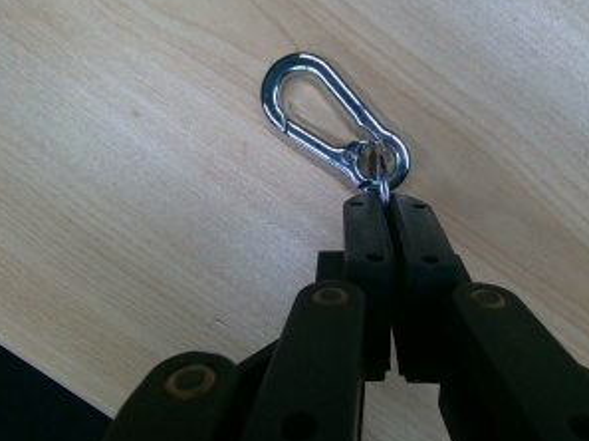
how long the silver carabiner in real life 49 mm.
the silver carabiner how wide 21 mm.
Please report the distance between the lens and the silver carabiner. 123 mm.
